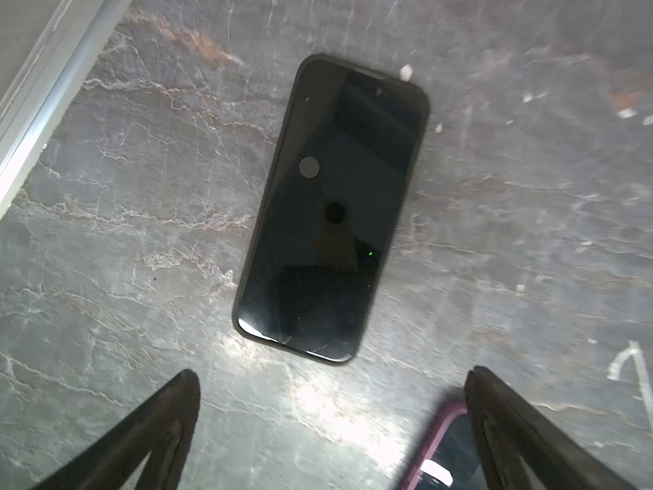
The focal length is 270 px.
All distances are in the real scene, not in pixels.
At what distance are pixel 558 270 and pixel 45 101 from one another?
0.313 metres

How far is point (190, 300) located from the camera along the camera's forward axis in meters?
0.163

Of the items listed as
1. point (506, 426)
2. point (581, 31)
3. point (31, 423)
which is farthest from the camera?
point (31, 423)

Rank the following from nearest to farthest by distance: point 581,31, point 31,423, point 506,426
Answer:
point 506,426, point 581,31, point 31,423

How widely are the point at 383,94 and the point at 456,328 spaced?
133mm

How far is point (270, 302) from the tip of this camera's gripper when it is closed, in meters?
0.073

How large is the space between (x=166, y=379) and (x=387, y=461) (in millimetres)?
139

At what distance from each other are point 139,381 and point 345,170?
0.167 meters

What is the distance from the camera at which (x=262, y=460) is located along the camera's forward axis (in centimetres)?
17.0

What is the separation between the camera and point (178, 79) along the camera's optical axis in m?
0.154

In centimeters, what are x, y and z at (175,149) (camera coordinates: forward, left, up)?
(15.7, 8.6, 5.1)

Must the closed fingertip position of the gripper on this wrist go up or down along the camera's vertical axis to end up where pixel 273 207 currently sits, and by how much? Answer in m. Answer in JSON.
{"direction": "up", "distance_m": 0.067}

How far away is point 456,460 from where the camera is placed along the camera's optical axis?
0.164 metres

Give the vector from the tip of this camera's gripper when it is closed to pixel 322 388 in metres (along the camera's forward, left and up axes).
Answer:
(0.069, 0.004, -0.032)

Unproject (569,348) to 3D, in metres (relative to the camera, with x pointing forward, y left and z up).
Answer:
(0.163, -0.146, -0.057)

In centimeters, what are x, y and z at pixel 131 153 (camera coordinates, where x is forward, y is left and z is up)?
(15.8, 11.1, 4.9)

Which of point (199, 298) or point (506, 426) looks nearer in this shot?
point (506, 426)

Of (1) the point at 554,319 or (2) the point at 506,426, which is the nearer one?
(2) the point at 506,426

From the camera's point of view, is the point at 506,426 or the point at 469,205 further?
the point at 469,205

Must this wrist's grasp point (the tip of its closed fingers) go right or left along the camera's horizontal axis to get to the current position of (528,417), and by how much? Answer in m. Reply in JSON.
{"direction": "right", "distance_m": 0.051}

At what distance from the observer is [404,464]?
16.9 centimetres

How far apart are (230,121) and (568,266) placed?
0.213m

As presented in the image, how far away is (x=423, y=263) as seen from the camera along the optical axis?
16.0 cm

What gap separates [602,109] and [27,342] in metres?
0.358

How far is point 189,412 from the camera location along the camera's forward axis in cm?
9.2

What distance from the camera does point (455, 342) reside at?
163 millimetres

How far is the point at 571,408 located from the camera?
166 mm
